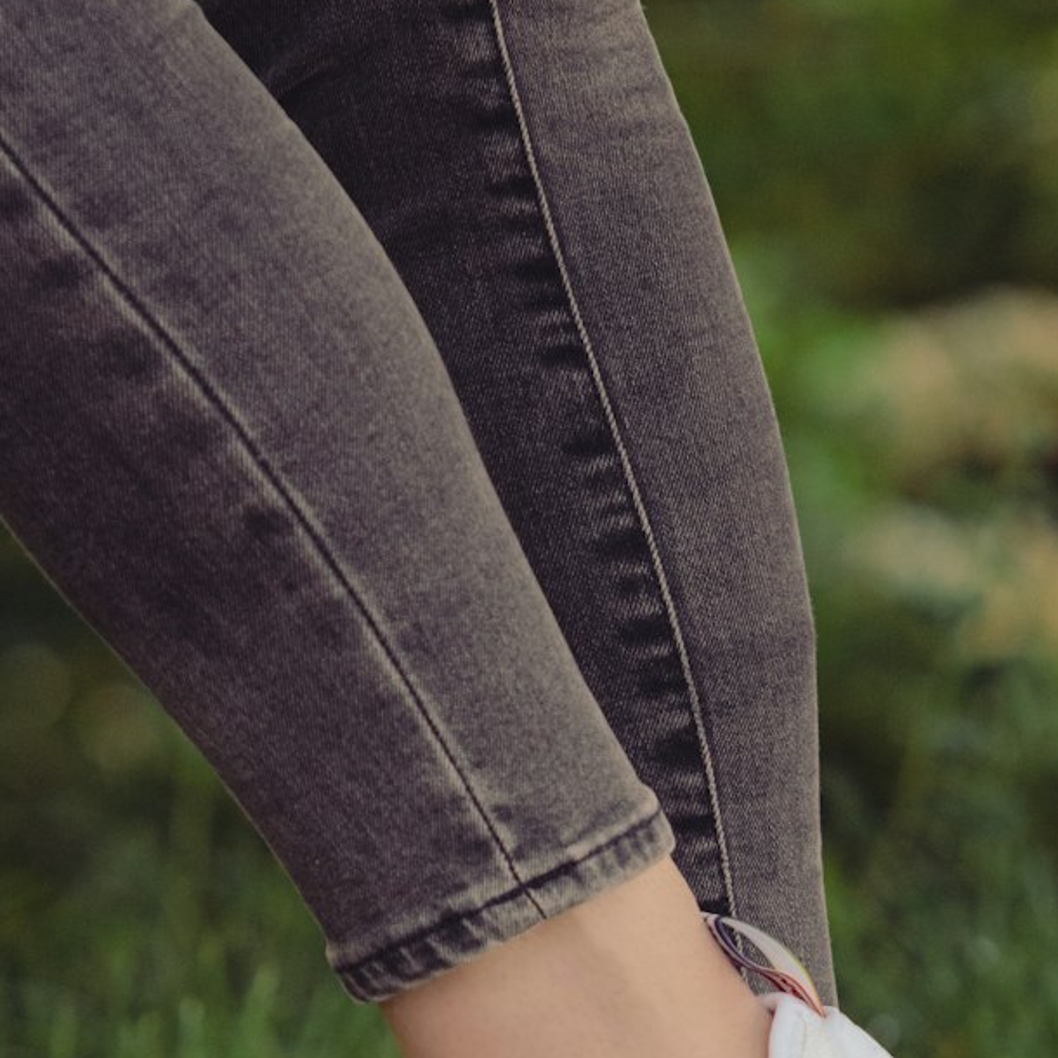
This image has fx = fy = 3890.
<question>Give me the range from the camera to the jeans cuff near column 503, row 911. (Unit: centimeters)</question>
<answer>86.6 cm</answer>
